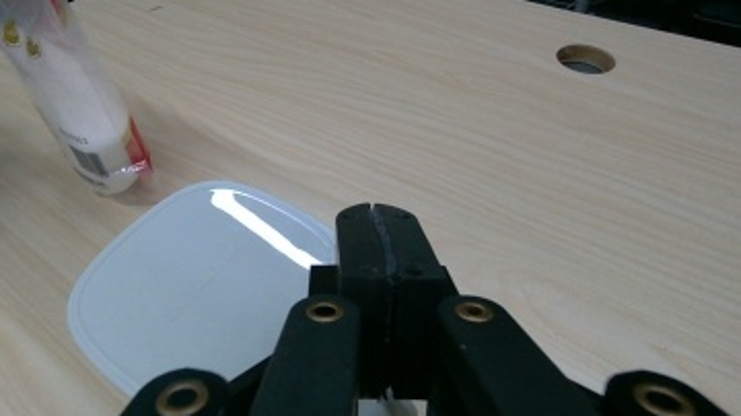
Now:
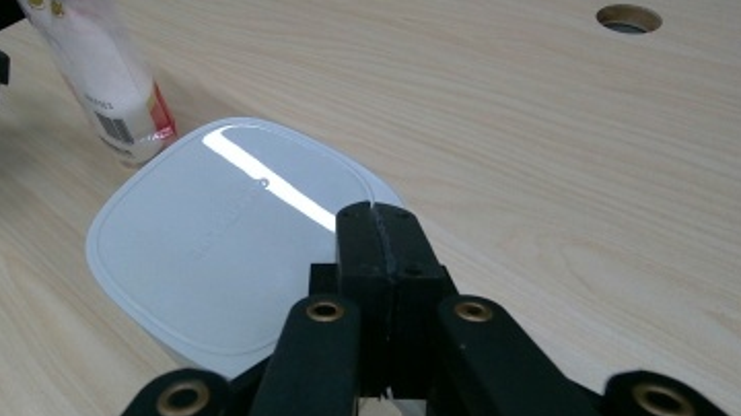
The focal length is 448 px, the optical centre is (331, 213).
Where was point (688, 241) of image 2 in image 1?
[637, 277]
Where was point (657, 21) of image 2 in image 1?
[611, 62]
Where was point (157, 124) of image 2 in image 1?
[132, 158]
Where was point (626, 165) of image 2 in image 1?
[582, 202]
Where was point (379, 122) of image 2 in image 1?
[351, 155]
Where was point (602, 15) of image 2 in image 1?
[561, 54]
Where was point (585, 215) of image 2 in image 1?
[544, 251]
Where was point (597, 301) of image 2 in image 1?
[554, 336]
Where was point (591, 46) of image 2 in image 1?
[552, 84]
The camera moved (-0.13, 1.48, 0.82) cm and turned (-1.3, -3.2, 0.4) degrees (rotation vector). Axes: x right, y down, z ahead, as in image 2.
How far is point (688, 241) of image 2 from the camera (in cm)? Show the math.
Same point in image 1: (637, 277)
Lens distortion: small
Without the rotation = (637, 277) rotated by (1.3, 3.2, -0.4) degrees = (675, 267)
Shift in y = 267 - 241 = 26 px
Pixels from centre = 267 - 213 = 54 px
Depth = (focal length · move down - pixels from centre · move ahead) / shift = (448 · 1.48 - 54 · 0.82) / 26 = (663.04 - 44.28) / 26 = 618.76 / 26 = 23.8 cm
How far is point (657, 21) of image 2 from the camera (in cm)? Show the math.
Same point in image 1: (611, 62)
Lens distortion: small
Without the rotation = (611, 62) rotated by (1.3, 3.2, -0.4) degrees = (648, 42)
Shift in y = 42 - 21 = 21 px
Pixels from centre = 42 - 213 = -171 px
Depth = (focal length · move down - pixels from centre · move ahead) / shift = (448 · 1.48 - (-171) · 0.82) / 21 = (663.04 - (-140.22)) / 21 = 803.26 / 21 = 38.3 cm
